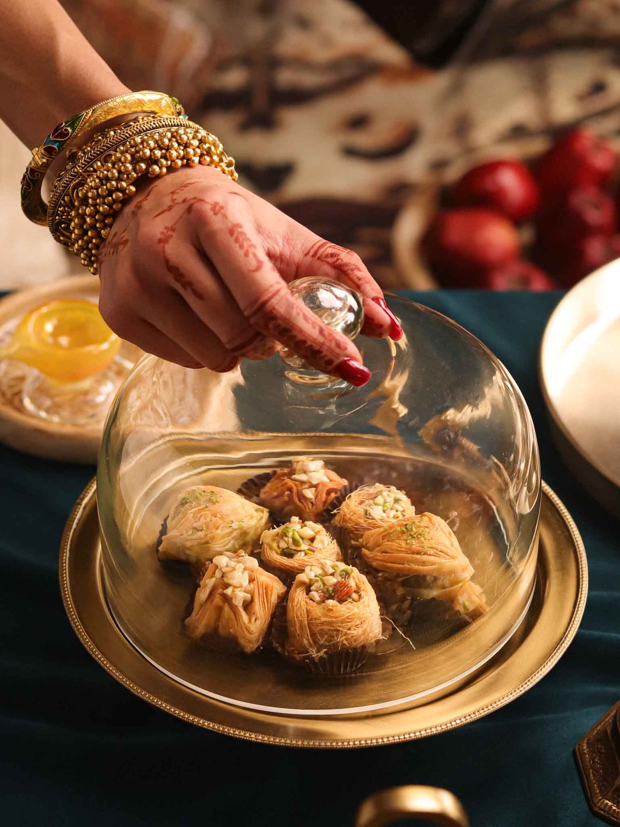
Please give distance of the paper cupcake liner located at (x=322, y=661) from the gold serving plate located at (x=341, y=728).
Approximately 2.8 cm
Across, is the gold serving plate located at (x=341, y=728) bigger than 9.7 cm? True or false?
True
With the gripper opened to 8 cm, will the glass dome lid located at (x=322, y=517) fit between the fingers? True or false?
False
